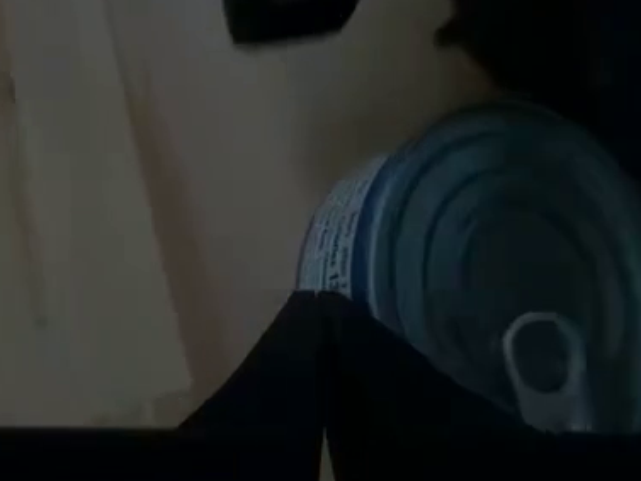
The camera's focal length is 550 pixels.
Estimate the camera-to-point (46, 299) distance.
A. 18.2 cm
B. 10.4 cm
A.
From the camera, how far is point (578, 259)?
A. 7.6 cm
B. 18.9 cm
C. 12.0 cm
C.
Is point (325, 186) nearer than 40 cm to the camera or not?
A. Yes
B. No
A.
